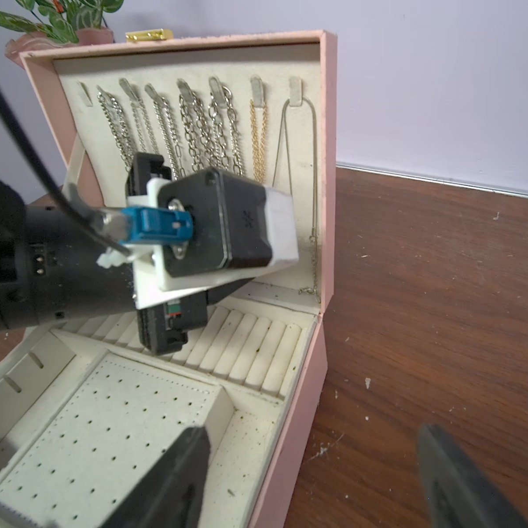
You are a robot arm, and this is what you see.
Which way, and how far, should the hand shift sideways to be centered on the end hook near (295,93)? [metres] left: 0.005
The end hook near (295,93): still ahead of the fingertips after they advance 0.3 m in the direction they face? No
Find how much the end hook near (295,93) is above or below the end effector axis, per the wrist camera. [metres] up: 0.095
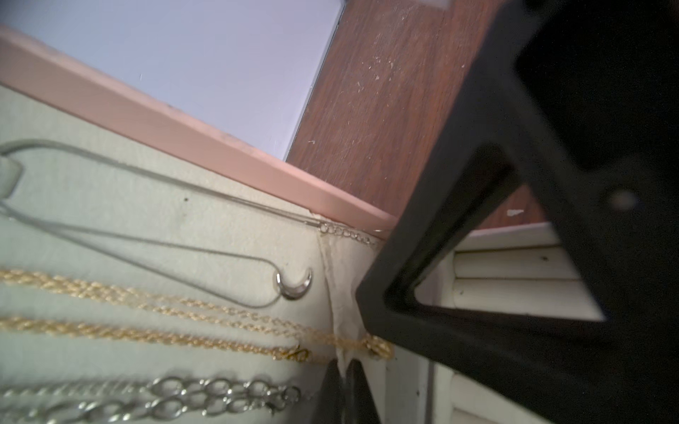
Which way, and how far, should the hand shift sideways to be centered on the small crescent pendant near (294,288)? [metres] left: 0.018
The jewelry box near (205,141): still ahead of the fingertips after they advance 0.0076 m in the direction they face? Yes
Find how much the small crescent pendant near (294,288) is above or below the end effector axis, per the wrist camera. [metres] up: 0.024
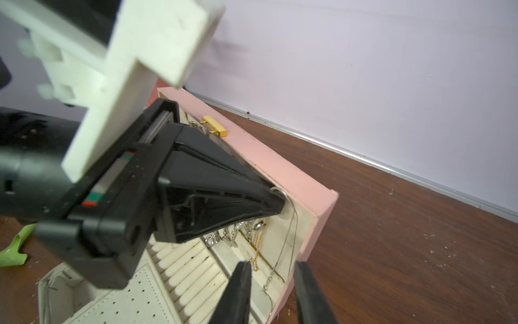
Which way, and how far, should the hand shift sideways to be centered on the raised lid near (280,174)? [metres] right: 0.009
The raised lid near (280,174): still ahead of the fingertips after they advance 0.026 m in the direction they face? Yes
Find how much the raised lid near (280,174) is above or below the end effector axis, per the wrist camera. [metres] up: 0.023
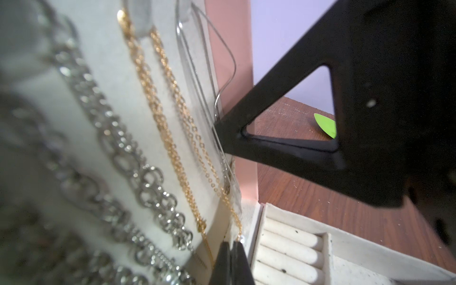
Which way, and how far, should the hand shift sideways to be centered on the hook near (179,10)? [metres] left: 0.019
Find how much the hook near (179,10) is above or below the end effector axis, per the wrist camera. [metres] up: 0.106
